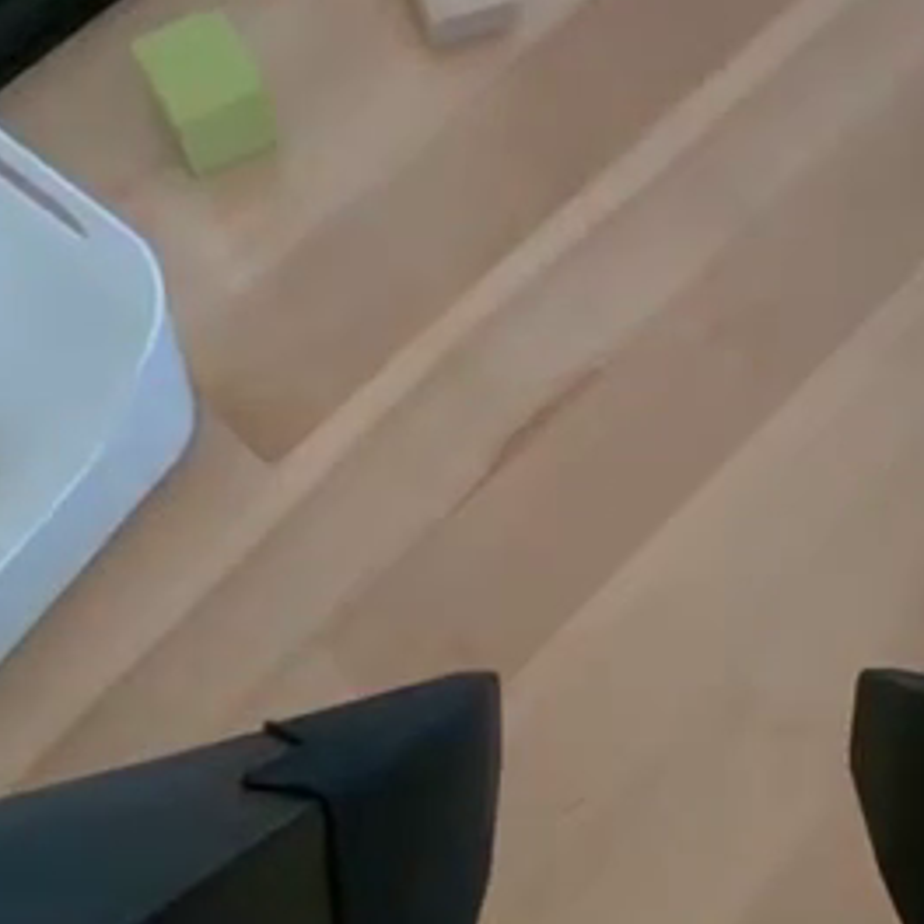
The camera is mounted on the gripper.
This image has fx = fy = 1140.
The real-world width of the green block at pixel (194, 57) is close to 3.0cm.
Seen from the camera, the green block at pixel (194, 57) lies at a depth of 32.9cm.
